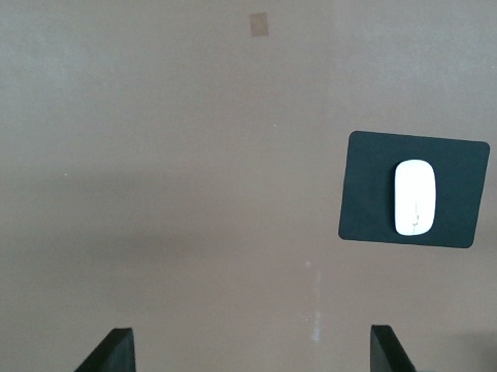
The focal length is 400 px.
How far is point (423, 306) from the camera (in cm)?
62.2
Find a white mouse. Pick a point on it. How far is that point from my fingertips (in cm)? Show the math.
Where the fingertips would meet: pixel (254, 333), depth ≈ 16.4 cm
White mouse: pixel (415, 173), depth ≈ 56.5 cm
Ahead = object depth − fingertip depth = 56.5 − 16.4 = 40.1 cm
Right of the fingertips ≈ 20.2 cm
Down from the fingertips ≈ -7.5 cm
Distance = √(ahead² + right² + down²) = √(40.1² + 20.2² + (-7.5)²) = 45.5 cm
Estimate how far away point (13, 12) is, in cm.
52.8
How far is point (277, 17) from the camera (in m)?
0.537
